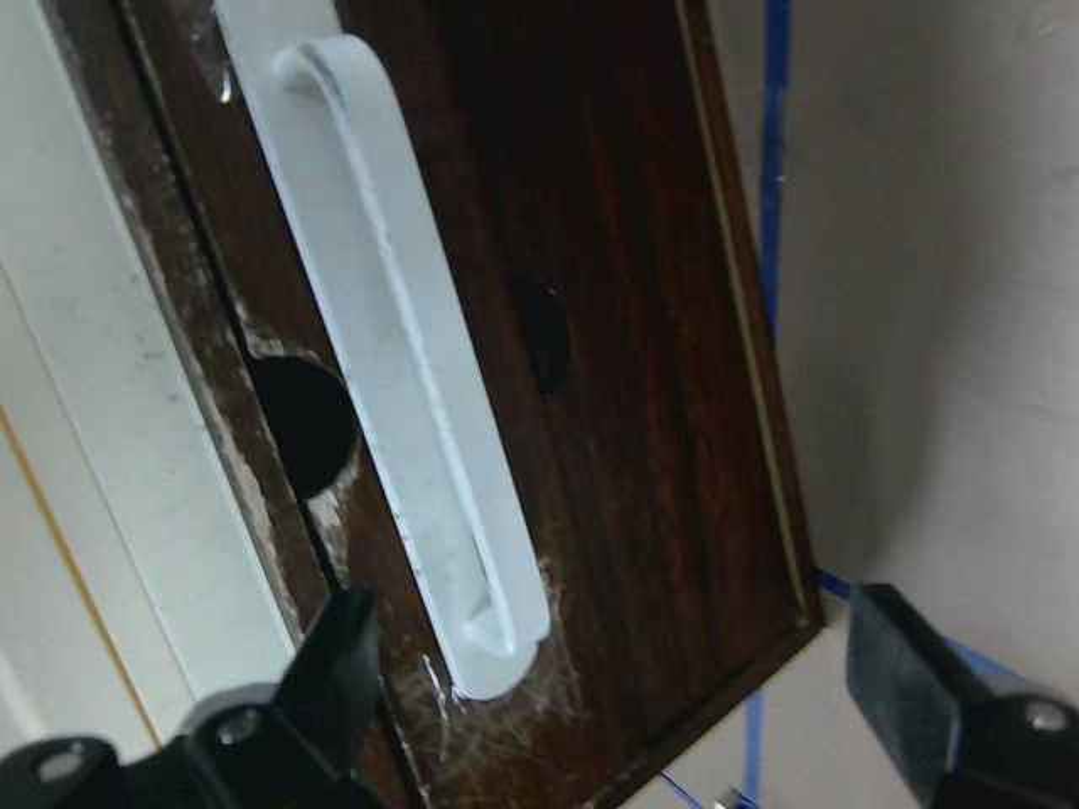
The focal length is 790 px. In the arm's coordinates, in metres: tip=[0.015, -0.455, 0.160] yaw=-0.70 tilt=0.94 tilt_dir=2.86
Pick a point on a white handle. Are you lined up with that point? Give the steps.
White handle: at (321, 96)
Spot straight below the gripper: (1009, 349)
Error right in the picture ≈ -0.094 m
Error up in the picture ≈ 0.083 m
Picture right, in the arm's axes = (cos(yaw), sin(yaw)) = (cos(-0.70), sin(-0.70)) = (0.765, -0.644)
Picture up, in the arm's axes = (-sin(yaw), cos(yaw)) = (0.644, 0.765)
Move = error right × picture right + error up × picture up = -0.094 × (0.765, -0.644) + 0.083 × (0.644, 0.765) = (-0.018, 0.124) m
New position = tip + move = (0.015, -0.455) + (-0.018, 0.124) = (-0.003, -0.331) m
Length of the move = √((-0.018)² + 0.124²) = 0.125 m
Lined up (within 0.02 m)? 0.125 ≥ 0.02, so no
